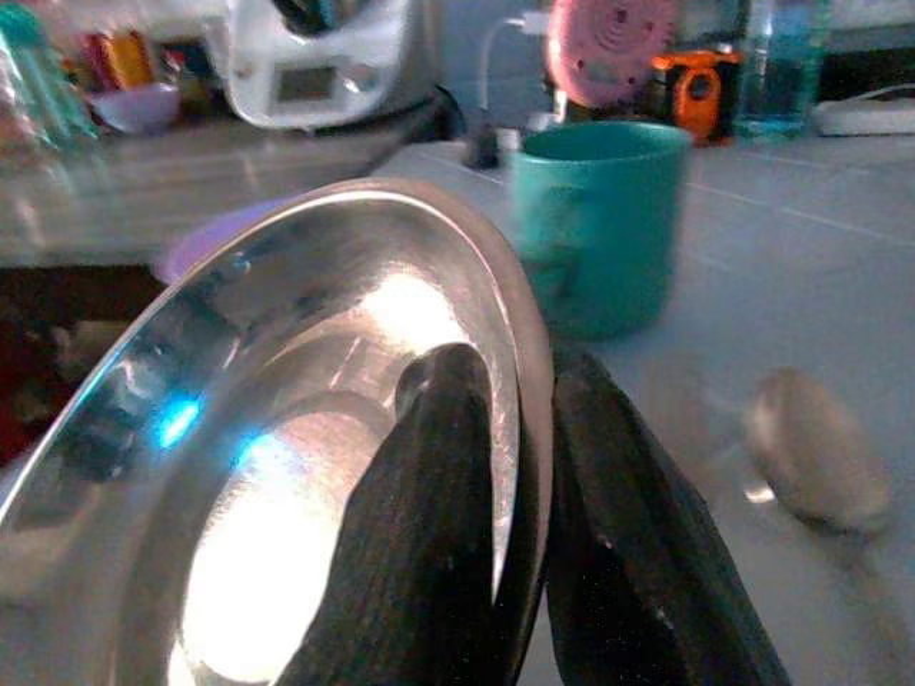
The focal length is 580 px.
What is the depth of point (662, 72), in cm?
55.1
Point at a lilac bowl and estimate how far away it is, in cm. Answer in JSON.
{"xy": [147, 107], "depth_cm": 96.9}
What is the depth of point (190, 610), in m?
0.150
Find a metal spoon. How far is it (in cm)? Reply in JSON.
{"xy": [818, 463], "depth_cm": 17.7}
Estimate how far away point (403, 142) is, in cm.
74.9
